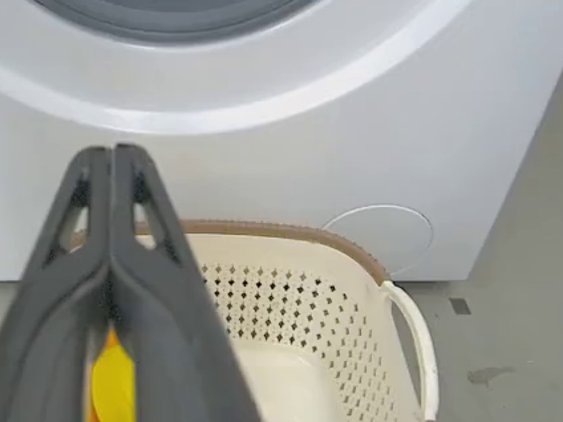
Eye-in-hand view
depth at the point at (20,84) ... 496 millimetres
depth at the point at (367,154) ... 588 millimetres
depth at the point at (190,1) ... 493 millimetres
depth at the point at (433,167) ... 611 millimetres
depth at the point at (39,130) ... 517 millimetres
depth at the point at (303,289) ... 628 millimetres
